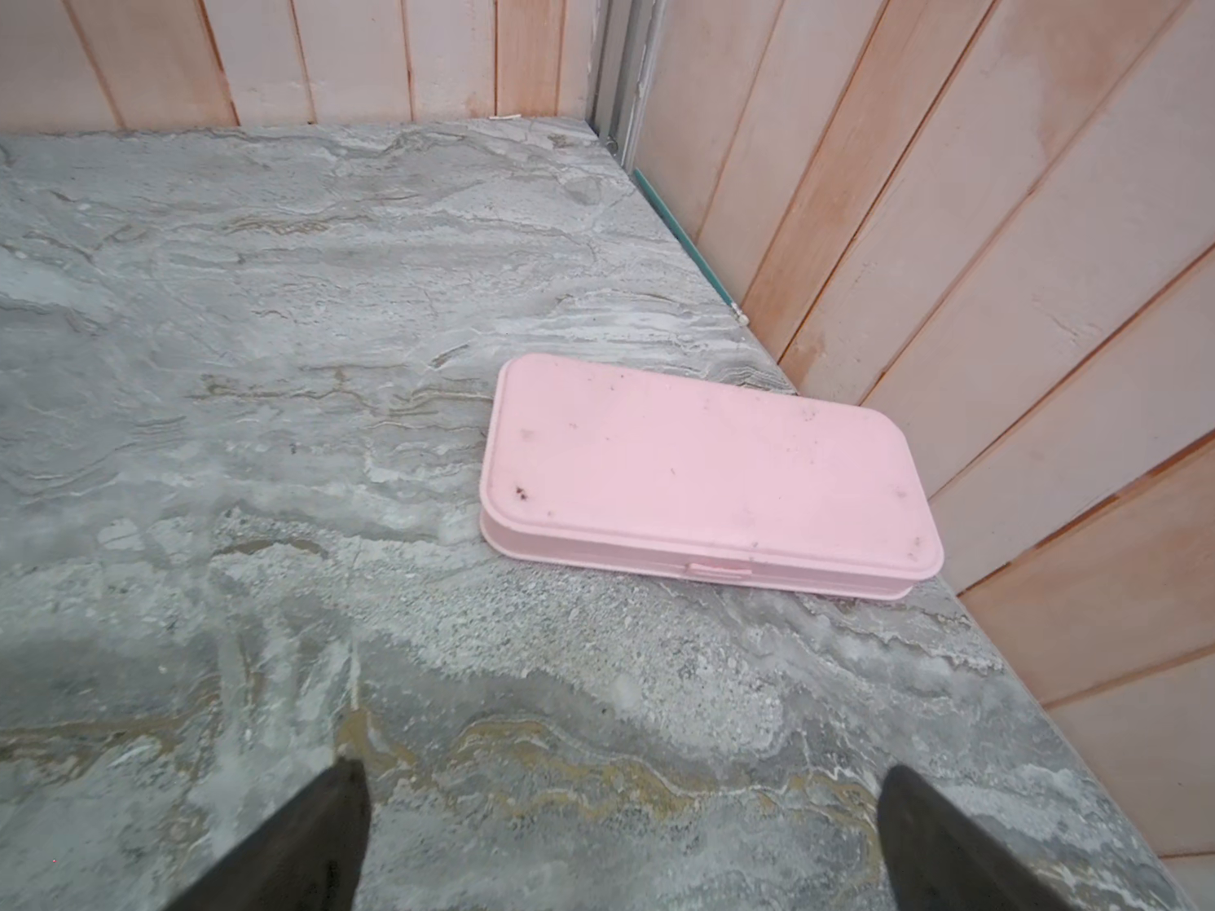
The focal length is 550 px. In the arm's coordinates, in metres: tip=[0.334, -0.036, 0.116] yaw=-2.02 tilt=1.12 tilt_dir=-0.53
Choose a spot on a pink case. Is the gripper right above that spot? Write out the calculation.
Pink case: at (710, 473)
Spot straight below the gripper: (568, 856)
Gap right in the image ≈ 0.050 m
Gap up in the image ≈ 0.133 m
Image right, in the arm's axes = (cos(yaw), sin(yaw)) = (cos(-2.02), sin(-2.02)) = (-0.434, -0.901)
Image up, in the arm's axes = (-sin(yaw), cos(yaw)) = (0.901, -0.434)
Move = gap right × image right + gap up × image up = 0.050 × (-0.434, -0.901) + 0.133 × (0.901, -0.434) = (0.098, -0.103) m
Target = tip + move = (0.334, -0.036) + (0.098, -0.103) = (0.432, -0.139) m
Distance to move = √(0.098² + (-0.103)²) = 0.142 m
Lined up (within 0.02 m)? 0.142 ≥ 0.02, so no
